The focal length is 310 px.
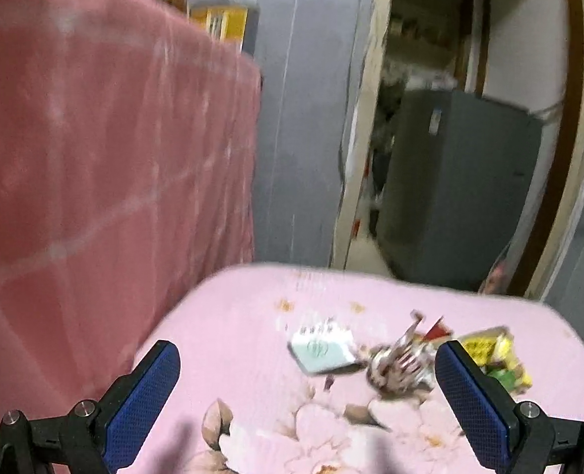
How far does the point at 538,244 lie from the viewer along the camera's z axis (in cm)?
76.9

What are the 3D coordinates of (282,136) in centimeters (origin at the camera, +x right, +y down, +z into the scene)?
(-2.2, -21.5, 62.7)

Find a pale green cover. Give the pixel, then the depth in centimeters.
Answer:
[323,350], 19.5 centimeters

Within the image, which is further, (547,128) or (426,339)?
(547,128)

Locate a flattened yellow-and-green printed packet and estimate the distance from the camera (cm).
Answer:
[499, 354], 16.4 cm

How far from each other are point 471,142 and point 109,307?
1.144m

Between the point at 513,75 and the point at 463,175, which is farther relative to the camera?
the point at 513,75

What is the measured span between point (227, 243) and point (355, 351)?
1.035 ft

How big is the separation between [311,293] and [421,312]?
113 mm

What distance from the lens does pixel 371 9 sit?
0.508 meters

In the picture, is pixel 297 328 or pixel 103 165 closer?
pixel 103 165

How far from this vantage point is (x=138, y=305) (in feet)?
0.688

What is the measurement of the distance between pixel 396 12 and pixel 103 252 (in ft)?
6.894

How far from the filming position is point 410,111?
1.215 m

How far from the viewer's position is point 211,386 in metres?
0.166

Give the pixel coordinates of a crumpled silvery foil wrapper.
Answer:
(395, 364)

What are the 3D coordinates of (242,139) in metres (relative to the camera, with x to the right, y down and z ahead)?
(-0.076, -0.151, 0.452)

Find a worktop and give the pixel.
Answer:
(253, 319)

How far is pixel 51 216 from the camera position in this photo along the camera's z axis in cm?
10.6

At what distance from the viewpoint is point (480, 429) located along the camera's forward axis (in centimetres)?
5.9

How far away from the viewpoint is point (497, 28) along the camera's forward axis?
3.746ft
